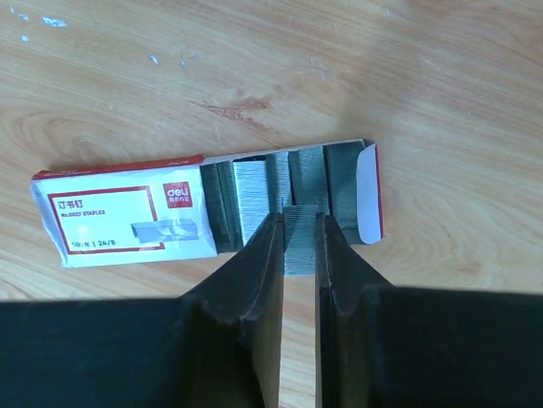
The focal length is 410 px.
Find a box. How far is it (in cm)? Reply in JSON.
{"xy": [168, 209], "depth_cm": 15.4}
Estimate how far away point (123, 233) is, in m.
0.16
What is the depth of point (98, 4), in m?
0.14
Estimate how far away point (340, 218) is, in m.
0.15
